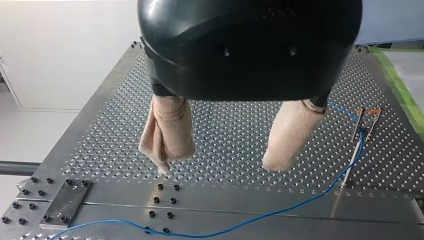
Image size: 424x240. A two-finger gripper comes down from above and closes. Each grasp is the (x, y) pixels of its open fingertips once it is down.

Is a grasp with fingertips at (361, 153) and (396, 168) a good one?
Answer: No

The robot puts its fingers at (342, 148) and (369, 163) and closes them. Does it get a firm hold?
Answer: Yes

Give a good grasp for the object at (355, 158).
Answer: [[346, 151], [364, 161]]

